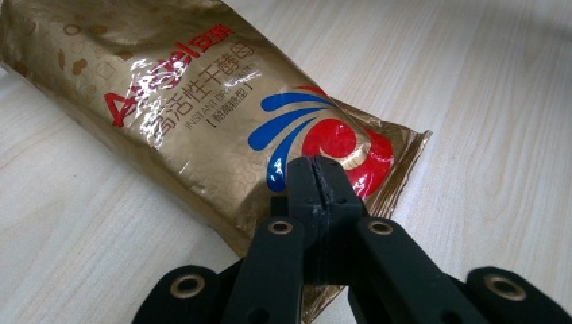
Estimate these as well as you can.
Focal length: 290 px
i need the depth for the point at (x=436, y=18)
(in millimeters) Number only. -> 198
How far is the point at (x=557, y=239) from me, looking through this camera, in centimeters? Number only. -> 14.7
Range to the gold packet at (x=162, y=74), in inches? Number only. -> 4.5
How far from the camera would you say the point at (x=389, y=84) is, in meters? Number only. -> 0.169
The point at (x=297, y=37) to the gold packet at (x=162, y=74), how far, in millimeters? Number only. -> 90
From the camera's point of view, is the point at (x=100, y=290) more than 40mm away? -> Yes.
